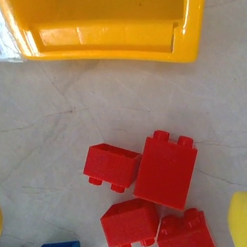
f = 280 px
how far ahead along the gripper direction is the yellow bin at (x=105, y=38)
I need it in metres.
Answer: 0.110 metres
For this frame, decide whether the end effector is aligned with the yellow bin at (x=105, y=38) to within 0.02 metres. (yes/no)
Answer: no
